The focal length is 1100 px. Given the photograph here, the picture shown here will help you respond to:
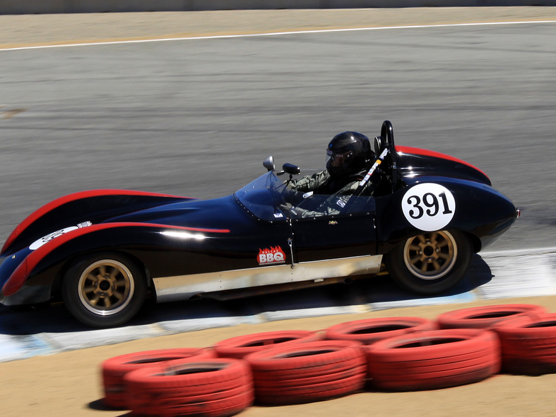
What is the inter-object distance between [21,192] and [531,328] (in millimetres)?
6001

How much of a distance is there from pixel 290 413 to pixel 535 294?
2646mm

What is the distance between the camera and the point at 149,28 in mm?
25409

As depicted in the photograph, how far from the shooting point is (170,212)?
7.41 m

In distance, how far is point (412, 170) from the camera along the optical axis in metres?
7.72

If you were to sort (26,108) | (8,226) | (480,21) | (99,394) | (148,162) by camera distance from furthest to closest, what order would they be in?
(480,21)
(26,108)
(148,162)
(8,226)
(99,394)

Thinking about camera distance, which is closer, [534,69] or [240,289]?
[240,289]

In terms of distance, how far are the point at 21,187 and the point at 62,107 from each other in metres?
4.61

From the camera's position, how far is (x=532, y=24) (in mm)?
21064

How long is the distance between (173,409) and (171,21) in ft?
71.7

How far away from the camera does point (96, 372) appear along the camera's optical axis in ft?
20.8

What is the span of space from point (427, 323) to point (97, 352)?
6.68 ft

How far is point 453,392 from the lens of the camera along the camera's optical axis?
548 cm

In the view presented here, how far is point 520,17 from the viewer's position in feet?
74.8

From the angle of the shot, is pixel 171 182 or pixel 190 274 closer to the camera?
pixel 190 274

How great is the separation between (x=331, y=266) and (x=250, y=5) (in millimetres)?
21688

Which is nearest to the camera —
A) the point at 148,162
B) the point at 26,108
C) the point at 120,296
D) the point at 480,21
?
the point at 120,296

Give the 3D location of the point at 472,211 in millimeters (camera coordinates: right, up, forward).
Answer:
(1324, -22, 7491)

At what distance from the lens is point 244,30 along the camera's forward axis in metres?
24.0

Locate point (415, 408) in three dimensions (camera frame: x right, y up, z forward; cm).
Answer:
(65, -94, 524)

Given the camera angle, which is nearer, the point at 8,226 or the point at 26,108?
the point at 8,226

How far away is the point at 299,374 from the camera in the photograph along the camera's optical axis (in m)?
5.53

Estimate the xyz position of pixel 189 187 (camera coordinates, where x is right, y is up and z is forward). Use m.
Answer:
(-0.80, 0.19, 10.03)
